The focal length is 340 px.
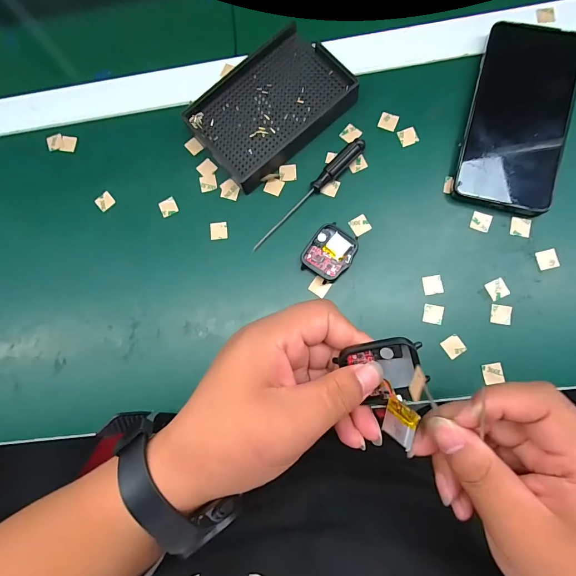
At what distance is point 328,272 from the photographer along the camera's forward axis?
0.292m

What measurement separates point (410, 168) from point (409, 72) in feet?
0.312

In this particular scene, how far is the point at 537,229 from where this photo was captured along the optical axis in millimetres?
287

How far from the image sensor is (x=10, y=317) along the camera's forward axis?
32.3cm

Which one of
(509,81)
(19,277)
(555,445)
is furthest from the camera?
(19,277)

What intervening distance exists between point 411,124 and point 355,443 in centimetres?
27.3

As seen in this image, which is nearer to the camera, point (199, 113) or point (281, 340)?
point (281, 340)

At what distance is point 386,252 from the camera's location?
0.298m

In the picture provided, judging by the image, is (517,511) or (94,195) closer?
(517,511)

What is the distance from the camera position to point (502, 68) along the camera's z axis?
296 millimetres

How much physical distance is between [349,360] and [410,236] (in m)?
0.150

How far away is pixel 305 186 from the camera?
31.2 cm

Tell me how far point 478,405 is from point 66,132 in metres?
0.421

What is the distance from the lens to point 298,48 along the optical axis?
1.042ft

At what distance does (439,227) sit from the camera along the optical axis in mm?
297

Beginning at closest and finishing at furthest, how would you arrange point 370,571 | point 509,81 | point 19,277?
point 370,571 < point 509,81 < point 19,277

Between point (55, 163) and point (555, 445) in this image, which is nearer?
point (555, 445)

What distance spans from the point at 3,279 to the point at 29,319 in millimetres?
47

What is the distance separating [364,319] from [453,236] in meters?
0.105

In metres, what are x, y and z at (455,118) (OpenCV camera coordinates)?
(0.150, -0.151, 0.308)

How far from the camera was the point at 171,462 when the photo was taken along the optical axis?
175 mm

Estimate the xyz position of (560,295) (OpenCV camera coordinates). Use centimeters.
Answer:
(22.0, 0.6, 27.7)

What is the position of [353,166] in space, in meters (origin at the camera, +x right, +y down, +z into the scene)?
(0.059, -0.110, 0.310)
